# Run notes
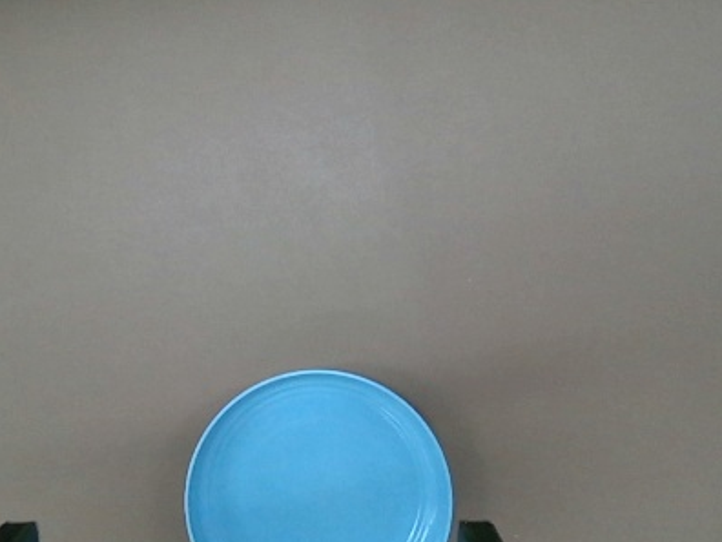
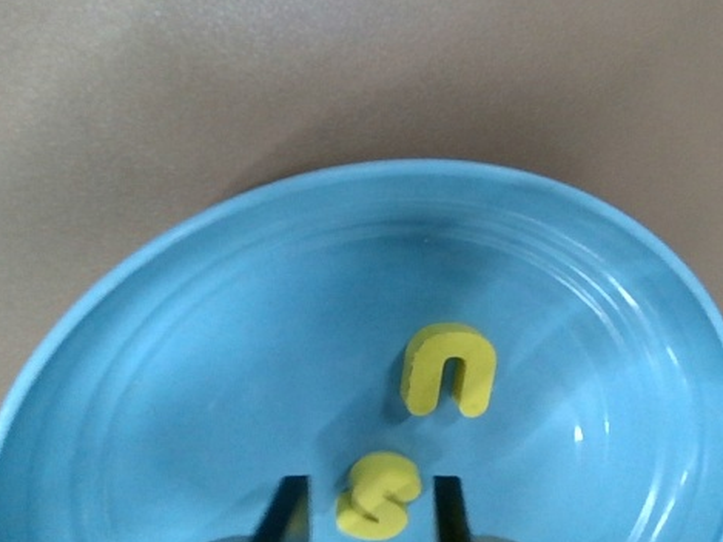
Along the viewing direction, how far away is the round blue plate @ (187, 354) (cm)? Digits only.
15.1
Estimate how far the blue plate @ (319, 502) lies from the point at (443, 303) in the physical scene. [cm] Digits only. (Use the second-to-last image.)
17.9
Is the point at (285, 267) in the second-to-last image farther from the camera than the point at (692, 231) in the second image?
Yes
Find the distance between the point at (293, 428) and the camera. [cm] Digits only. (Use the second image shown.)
16.2
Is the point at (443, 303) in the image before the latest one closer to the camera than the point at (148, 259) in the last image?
No
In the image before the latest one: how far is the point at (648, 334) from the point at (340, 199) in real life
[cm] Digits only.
25.7
